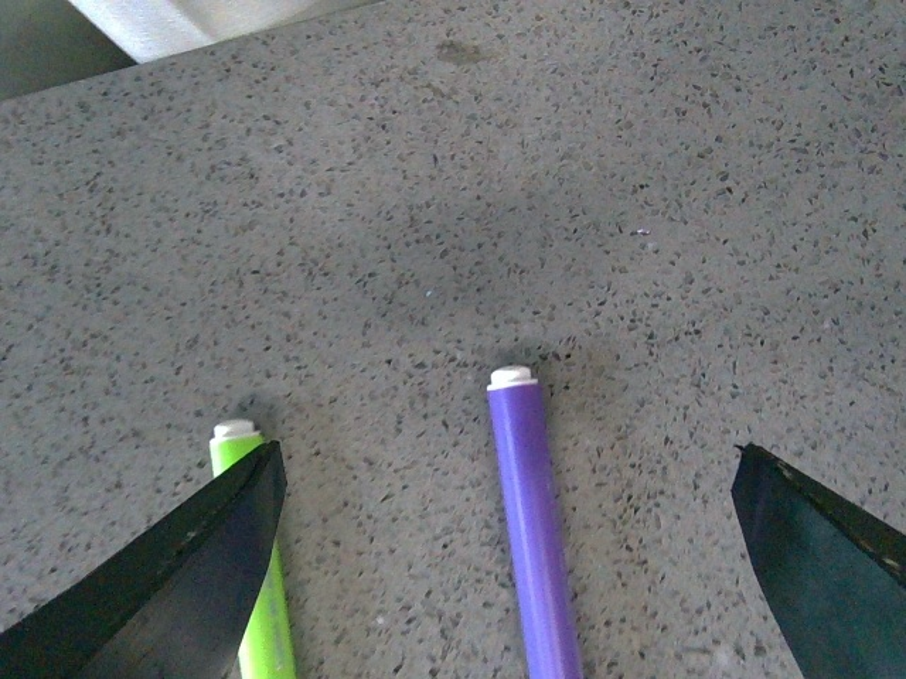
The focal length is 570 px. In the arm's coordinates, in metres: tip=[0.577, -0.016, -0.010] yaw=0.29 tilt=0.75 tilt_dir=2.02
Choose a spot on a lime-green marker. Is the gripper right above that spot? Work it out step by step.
Lime-green marker: at (276, 637)
Going straight down, the gripper lands at: (512, 468)
Offset right in the picture ≈ -0.069 m
Offset up in the picture ≈ -0.049 m
Picture right, in the arm's axes = (cos(yaw), sin(yaw)) = (cos(0.29), sin(0.29)) = (0.958, 0.286)
Picture up, in the arm's axes = (-sin(yaw), cos(yaw)) = (-0.286, 0.958)
Move = offset right · picture right + offset up · picture up = -0.069 · (0.958, 0.286) + (-0.049) · (-0.286, 0.958) = (-0.052, -0.067) m
Target = tip + move = (0.577, -0.016) + (-0.052, -0.067) = (0.525, -0.083) m
Length of the move = √((-0.052)² + (-0.067)²) = 0.085 m
Lined up (within 0.02 m)? 0.085 ≥ 0.02, so no
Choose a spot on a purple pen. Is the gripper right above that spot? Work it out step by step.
Purple pen: at (531, 524)
Going straight down, the gripper lands at: (512, 468)
Offset right in the picture ≈ 0.006 m
Offset up in the picture ≈ -0.015 m
Picture right, in the arm's axes = (cos(yaw), sin(yaw)) = (cos(0.29), sin(0.29)) = (0.958, 0.286)
Picture up, in the arm's axes = (-sin(yaw), cos(yaw)) = (-0.286, 0.958)
Move = offset right · picture right + offset up · picture up = 0.006 · (0.958, 0.286) + (-0.015) · (-0.286, 0.958) = (0.010, -0.013) m
Target = tip + move = (0.577, -0.016) + (0.010, -0.013) = (0.587, -0.029) m
Length of the move = √(0.010² + (-0.013)²) = 0.016 m
Lined up (within 0.02 m)? 0.016 < 0.02, so yes
